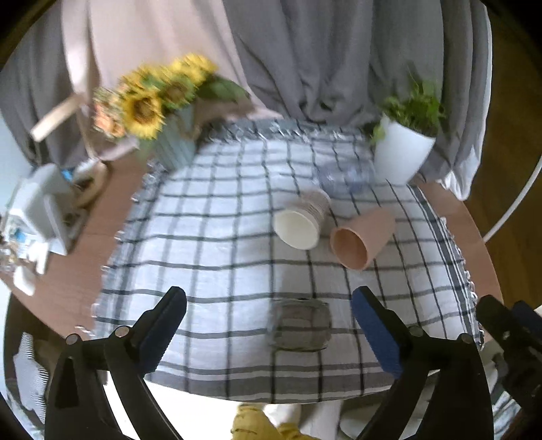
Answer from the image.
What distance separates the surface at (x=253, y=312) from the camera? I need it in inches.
10.9in or so.
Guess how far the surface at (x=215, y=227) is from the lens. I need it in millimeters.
The depth is 360mm.
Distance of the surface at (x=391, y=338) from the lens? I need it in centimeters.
I'd say 6.2cm.
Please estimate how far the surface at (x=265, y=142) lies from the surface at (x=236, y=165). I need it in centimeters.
Approximately 13.0cm.
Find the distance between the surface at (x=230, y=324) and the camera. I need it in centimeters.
Close to 26.4cm.
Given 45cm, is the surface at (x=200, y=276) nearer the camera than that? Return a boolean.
True
